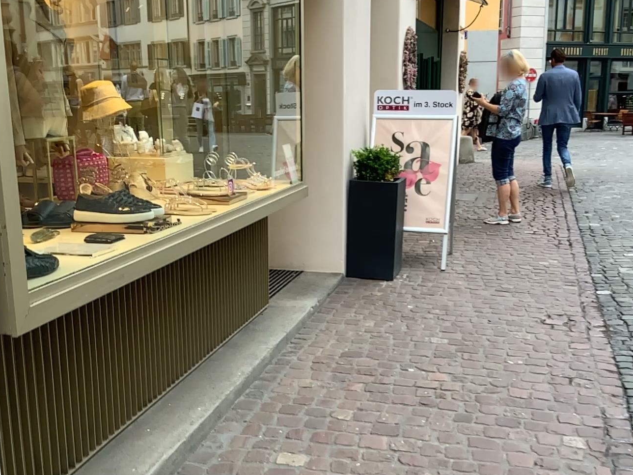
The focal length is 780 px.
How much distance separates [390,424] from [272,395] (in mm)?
580

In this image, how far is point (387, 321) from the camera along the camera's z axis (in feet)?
15.0

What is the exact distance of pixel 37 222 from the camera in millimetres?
2647

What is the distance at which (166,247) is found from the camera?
105 inches

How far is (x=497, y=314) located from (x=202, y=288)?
77.8 inches

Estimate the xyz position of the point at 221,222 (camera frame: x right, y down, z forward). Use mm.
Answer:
(-376, -60, 3099)

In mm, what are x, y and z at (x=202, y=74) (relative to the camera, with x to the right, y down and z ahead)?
(-667, -952, 4641)

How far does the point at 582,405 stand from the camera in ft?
11.2

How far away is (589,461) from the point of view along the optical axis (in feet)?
9.52

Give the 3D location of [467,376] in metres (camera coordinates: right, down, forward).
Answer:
(0.72, 0.67, 3.73)

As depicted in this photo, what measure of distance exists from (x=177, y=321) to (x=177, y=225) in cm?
68

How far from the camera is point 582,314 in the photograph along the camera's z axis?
475 cm

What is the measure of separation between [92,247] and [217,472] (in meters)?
0.98

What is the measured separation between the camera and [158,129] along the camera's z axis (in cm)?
457

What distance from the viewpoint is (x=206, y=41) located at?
4.61 m

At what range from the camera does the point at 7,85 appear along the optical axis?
5.93 feet
